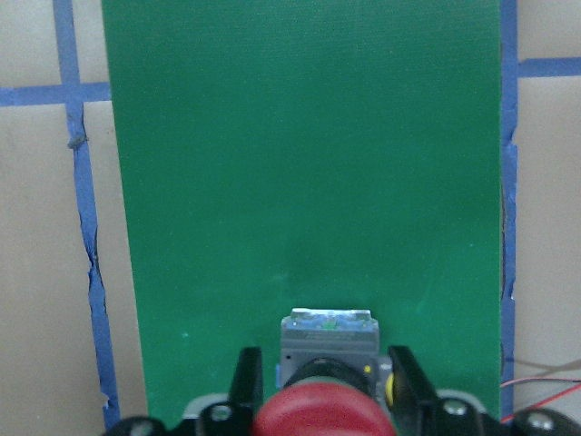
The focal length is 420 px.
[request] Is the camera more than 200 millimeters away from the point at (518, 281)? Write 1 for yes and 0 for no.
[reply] 1
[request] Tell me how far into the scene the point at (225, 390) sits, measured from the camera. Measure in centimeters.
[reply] Roughly 17.5 centimeters
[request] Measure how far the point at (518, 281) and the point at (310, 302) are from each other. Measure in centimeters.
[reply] Roughly 14.5 centimeters
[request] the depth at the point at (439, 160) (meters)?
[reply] Roughly 0.165 meters
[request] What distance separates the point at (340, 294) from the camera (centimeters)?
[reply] Roughly 17.1 centimeters
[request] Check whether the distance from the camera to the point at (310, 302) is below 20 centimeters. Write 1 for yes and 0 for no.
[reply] 1
